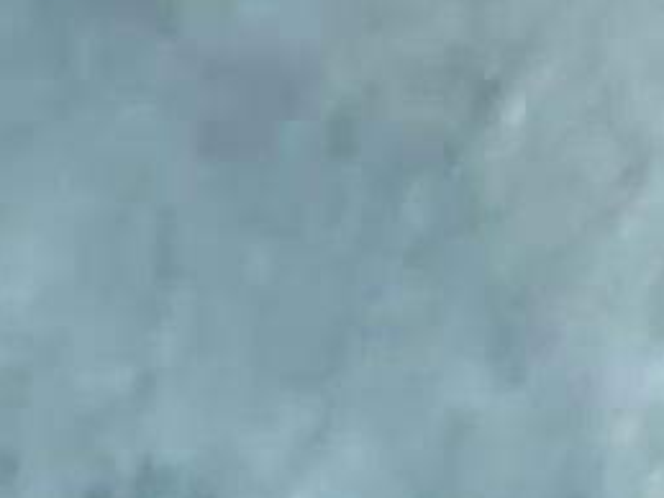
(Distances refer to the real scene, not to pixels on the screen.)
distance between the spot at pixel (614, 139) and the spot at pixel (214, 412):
1.8 in.
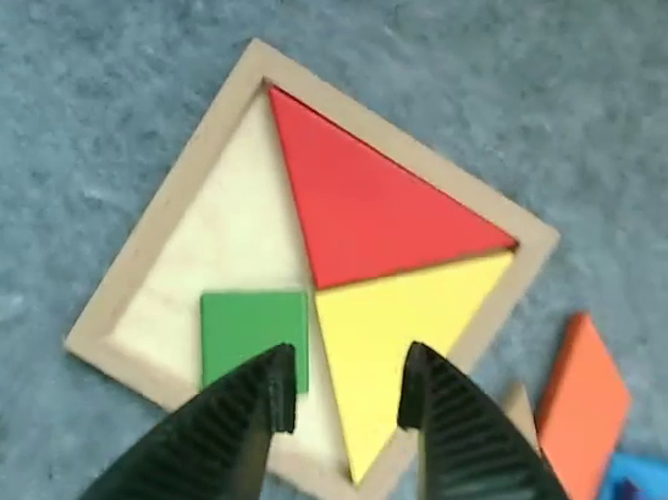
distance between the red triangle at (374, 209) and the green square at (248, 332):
2.3 in.
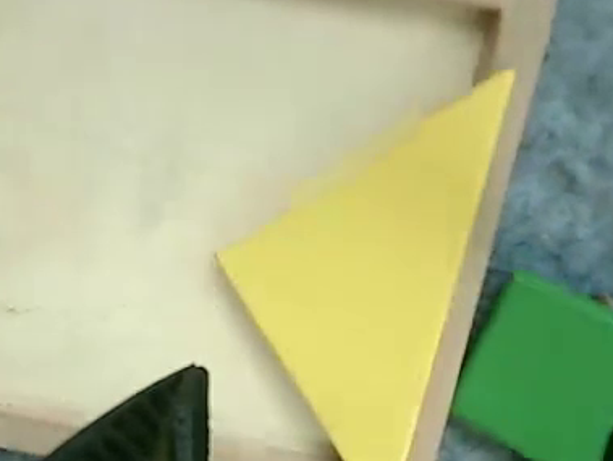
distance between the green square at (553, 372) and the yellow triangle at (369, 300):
1.6 in.
